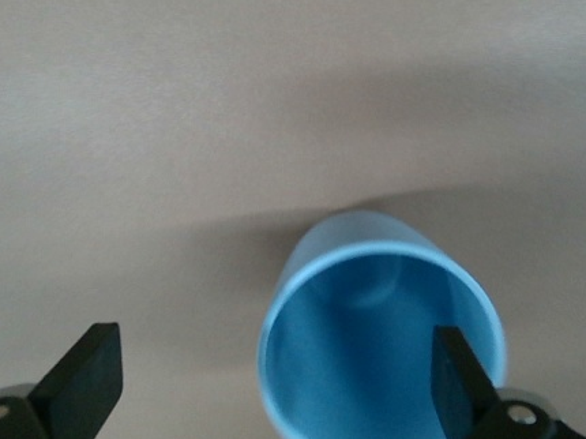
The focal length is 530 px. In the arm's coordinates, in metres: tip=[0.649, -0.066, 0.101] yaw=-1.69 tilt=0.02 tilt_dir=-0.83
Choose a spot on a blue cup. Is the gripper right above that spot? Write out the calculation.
Blue cup: at (375, 357)
Going straight down, the gripper lands at: (276, 356)
Gap right in the picture: about 0.039 m
Gap up in the picture: about -0.028 m
Picture right, in the arm's axes = (cos(yaw), sin(yaw)) = (cos(-1.69), sin(-1.69)) = (-0.119, -0.993)
Picture up, in the arm's axes = (-sin(yaw), cos(yaw)) = (0.993, -0.119)
Move = gap right * picture right + gap up * picture up = 0.039 * (-0.119, -0.993) + (-0.028) * (0.993, -0.119) = (-0.032, -0.035) m
Target = tip + move = (0.649, -0.066) + (-0.032, -0.035) = (0.617, -0.101) m
Distance to move = sqrt((-0.032)^2 + (-0.035)^2) = 0.047 m
Lined up (within 0.02 m)? 0.047 >= 0.02, so no
